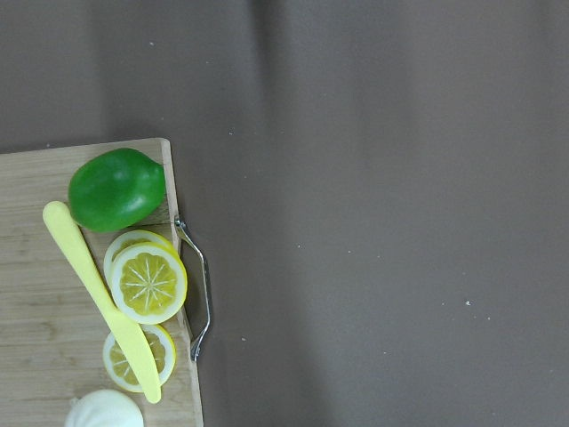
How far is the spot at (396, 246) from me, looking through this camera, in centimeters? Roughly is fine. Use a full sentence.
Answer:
Measured from the camera, the spot at (396, 246) is 32 cm away.
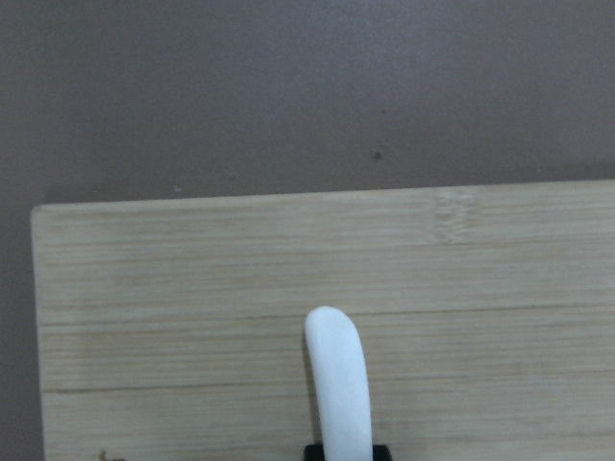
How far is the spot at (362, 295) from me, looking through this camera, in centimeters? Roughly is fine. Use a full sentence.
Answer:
Measured from the camera, the spot at (362, 295) is 15 cm away.
